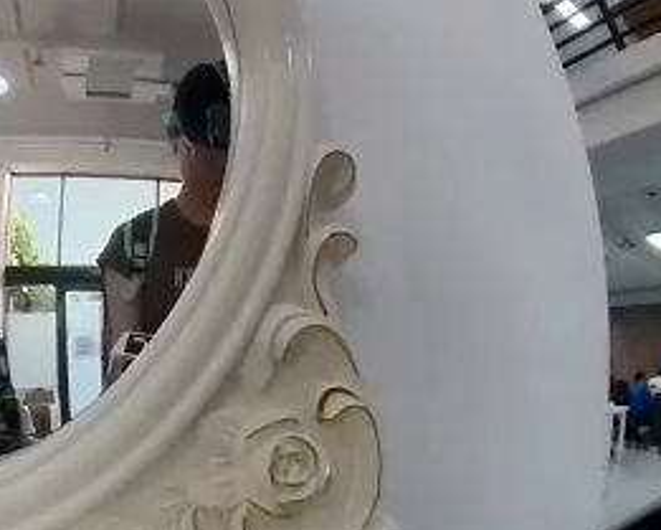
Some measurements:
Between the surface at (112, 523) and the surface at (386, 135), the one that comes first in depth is the surface at (112, 523).
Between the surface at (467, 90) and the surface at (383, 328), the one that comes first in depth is the surface at (383, 328).
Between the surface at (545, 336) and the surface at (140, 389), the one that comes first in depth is the surface at (140, 389).
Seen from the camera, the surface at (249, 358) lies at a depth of 9.2 in.
